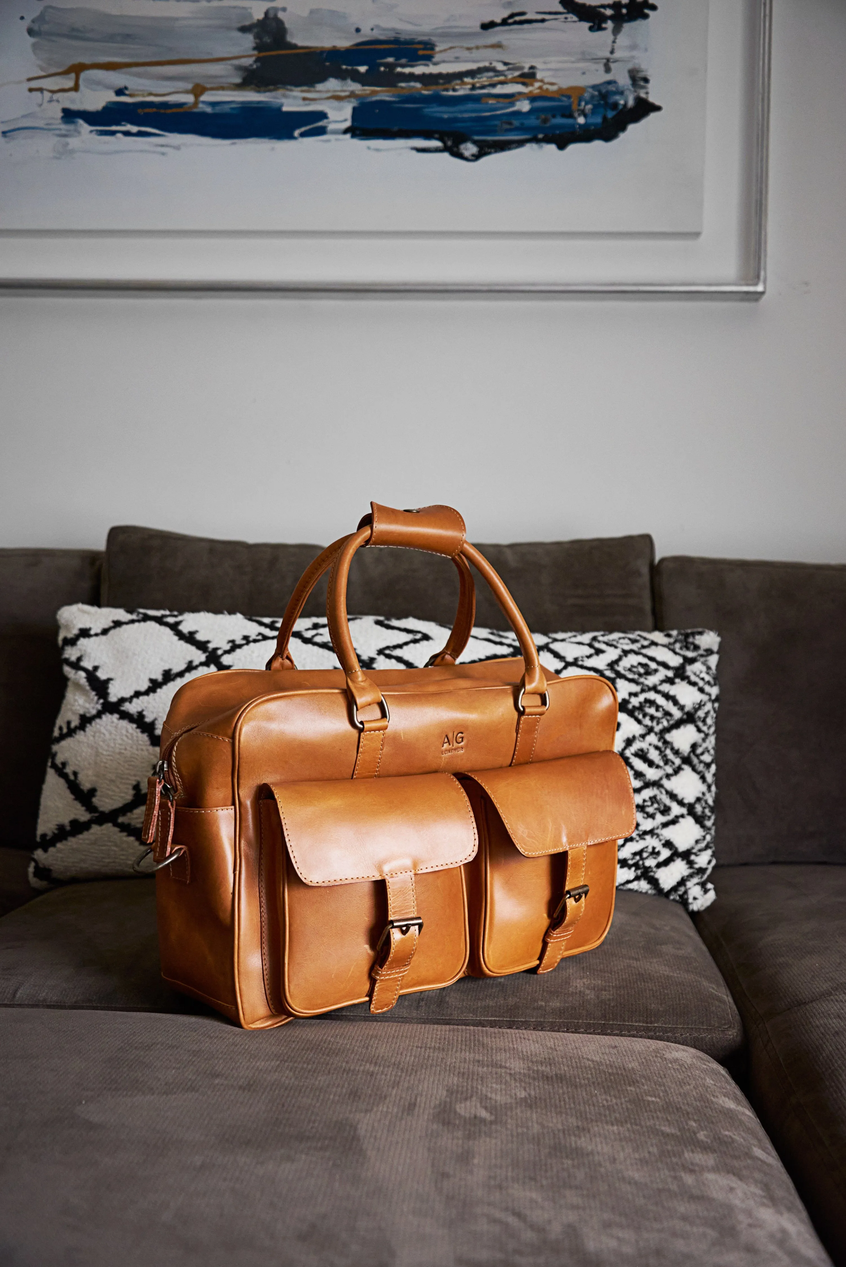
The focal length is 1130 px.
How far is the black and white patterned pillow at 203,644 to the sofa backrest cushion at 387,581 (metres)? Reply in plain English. Roughly 0.24 meters.
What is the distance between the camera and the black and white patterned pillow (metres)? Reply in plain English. The camera is 1.11 meters from the black and white patterned pillow.
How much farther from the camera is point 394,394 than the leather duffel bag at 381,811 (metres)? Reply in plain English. Something like 0.64 meters.
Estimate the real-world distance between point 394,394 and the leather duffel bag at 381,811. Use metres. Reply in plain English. Best guess: 0.77 meters.
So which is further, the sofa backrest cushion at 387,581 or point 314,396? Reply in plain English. Point 314,396 is more distant.
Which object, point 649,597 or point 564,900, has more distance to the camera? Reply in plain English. Point 649,597 is deeper.
